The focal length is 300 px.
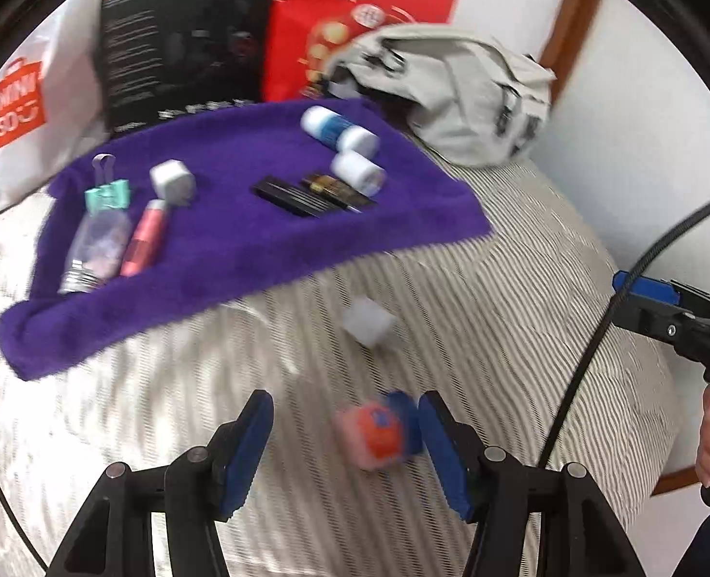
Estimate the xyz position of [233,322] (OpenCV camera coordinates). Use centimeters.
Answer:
(-7.0, 1.8, 16.0)

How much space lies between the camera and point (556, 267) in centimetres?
26.7

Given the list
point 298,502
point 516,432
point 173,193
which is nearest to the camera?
point 298,502

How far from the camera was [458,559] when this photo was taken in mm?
101

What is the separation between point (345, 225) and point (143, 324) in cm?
13.3

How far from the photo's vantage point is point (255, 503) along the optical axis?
0.106 meters

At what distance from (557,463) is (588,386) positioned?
8.3cm

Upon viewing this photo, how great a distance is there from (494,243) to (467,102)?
0.162 m

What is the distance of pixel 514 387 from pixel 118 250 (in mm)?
285

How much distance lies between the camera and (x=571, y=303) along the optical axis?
0.242 meters

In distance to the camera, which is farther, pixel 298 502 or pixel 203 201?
pixel 203 201

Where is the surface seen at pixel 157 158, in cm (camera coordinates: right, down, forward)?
(-19.4, -13.6, 22.9)

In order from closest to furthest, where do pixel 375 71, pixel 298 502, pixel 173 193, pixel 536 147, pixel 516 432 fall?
pixel 298 502
pixel 516 432
pixel 173 193
pixel 375 71
pixel 536 147

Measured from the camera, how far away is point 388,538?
0.348 feet

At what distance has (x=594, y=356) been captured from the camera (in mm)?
206

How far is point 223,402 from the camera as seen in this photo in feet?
0.435

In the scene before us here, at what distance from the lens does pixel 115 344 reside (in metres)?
0.133

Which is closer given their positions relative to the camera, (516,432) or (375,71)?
(516,432)

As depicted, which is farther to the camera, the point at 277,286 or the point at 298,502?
the point at 277,286

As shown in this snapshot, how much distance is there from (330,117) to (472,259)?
0.631 feet

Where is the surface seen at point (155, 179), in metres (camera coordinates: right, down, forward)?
(-0.152, -0.089, 0.182)

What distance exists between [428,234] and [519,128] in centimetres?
24.8

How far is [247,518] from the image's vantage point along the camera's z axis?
3.95 inches
